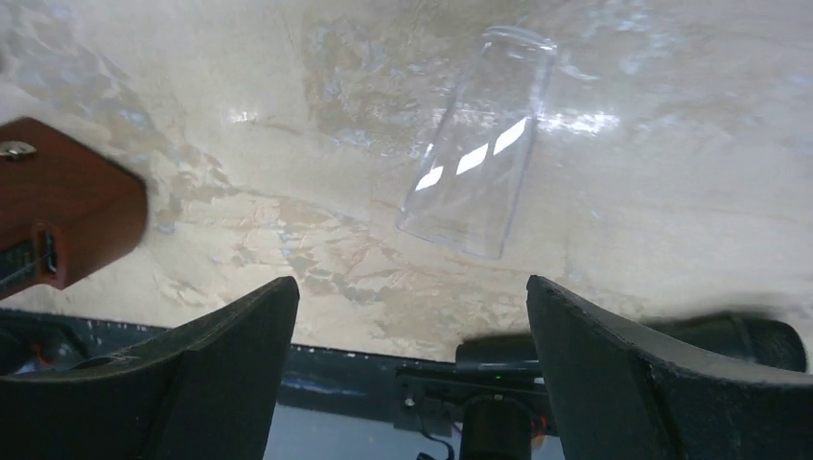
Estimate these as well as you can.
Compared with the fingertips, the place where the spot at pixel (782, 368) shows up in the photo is lower.
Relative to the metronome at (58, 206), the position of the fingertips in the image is lower.
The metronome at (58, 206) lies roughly 286 mm from the fingertips.
